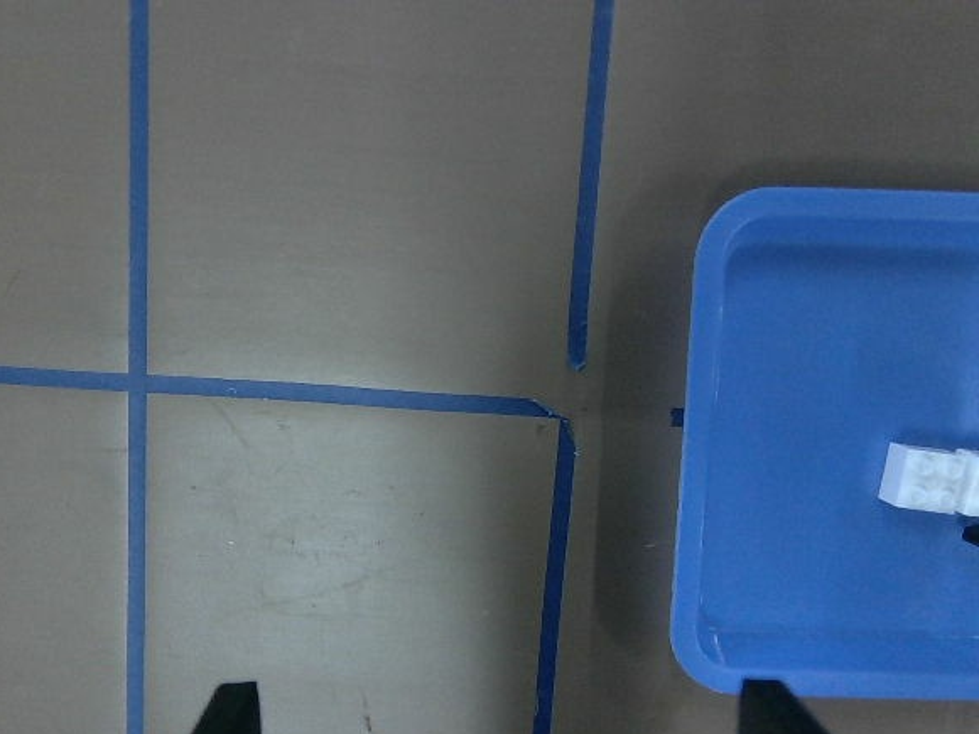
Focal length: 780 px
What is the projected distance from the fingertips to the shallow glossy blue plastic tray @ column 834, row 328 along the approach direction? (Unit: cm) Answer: 27.0 centimeters.
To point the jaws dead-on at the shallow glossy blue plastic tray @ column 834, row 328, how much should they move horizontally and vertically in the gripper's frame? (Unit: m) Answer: 0.200 meters to the right, then 0.072 meters up.
